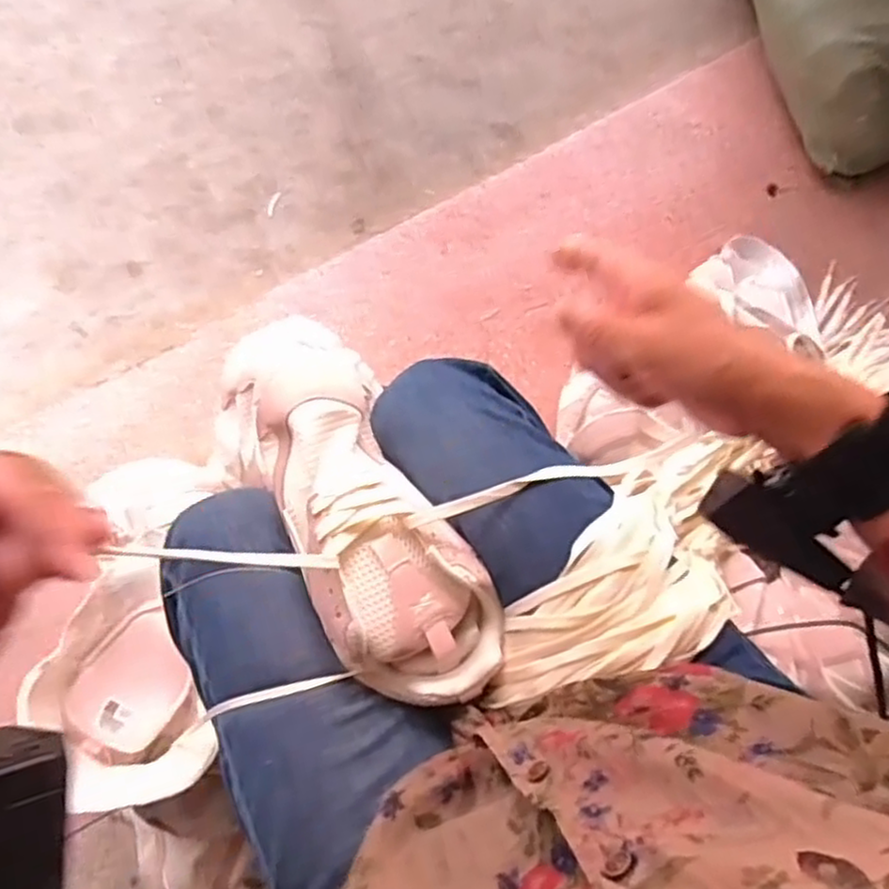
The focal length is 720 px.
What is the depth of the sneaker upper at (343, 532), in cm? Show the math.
Edges: (255, 330), (468, 700)
True size ~ 27.7 cm
Size in the image = sqrt((468 - 255)**2 + (700 - 330)**2) = 427 px
Depth = focal length * true size / size in the image = 720 * 27.7 / 427 = 46.7 cm
